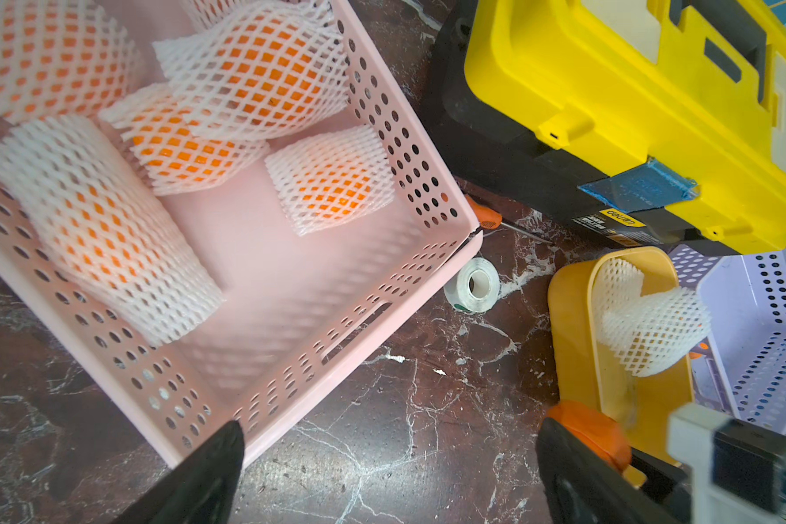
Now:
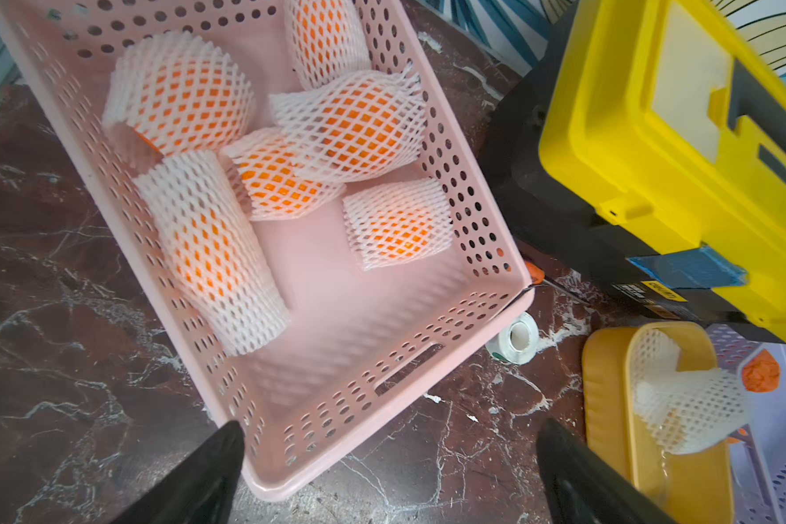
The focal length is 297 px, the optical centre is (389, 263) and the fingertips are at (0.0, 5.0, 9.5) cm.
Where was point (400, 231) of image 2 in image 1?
[331, 187]
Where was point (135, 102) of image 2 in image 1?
out of view
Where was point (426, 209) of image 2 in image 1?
[358, 159]
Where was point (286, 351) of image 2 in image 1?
[227, 333]
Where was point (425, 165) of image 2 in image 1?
[358, 112]
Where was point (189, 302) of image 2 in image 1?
[89, 295]
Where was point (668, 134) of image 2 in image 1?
[601, 31]
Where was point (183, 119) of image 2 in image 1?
[30, 78]
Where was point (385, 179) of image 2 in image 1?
[311, 131]
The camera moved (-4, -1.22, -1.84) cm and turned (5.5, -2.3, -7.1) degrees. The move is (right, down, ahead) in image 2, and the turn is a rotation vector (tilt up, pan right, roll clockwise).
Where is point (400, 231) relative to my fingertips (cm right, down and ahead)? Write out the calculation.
Same point in image 1: (331, 187)
Lens distortion: small
Without the rotation = (331, 187) rotated by (-5.5, 2.3, 7.1) degrees = (352, 211)
Parallax in x = 352 - 400 = -48 px
Pixels from centre = 352 - 389 = -37 px
Depth = (focal length * move right - pixels from centre * move ahead) / parallax = (297 * (-4) - (-37) * (-1.84)) / (-48) = (-1188 - 68.08) / (-48) = -1256.08 / (-48) = 26.2 cm
Right of the camera = (x - centre x) * depth / focal length = (400 - 389) * 26.2 / 297 = 1.0 cm
Down from the camera = (y - centre y) * depth / focal length = (231 - 263) * 26.2 / 297 = -2.8 cm
Offset = (right, down, depth) - fingertips = (1.0, -2.8, 26.2) - (0.0, 5.0, 9.5) = (1.0, -7.8, 16.7) cm
If I closed now, would that point be between the fingertips? no
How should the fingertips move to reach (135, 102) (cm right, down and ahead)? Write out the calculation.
Same point in image 1: out of view, so can't triangulate
Depth ~ 18.3 cm
Right of the camera ~ -15.7 cm
Down from the camera ~ -9.3 cm
Offset = (right, down, depth) - fingertips = (-15.7, -9.3, 18.3) - (0.0, 5.0, 9.5) = (-15.7, -14.3, 8.8) cm
If I closed now, would that point be between the fingertips? no
